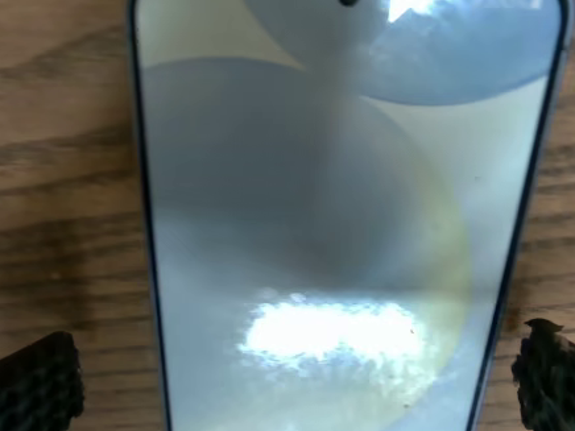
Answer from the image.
Operator: Are you pointing at the phone closely enough that the miss is under 0.02 m? Reply YES or NO.
Robot: NO
Operator: Please estimate how far the phone lies ahead of the gripper tips along its pointing axis.
Robot: 0.006 m.
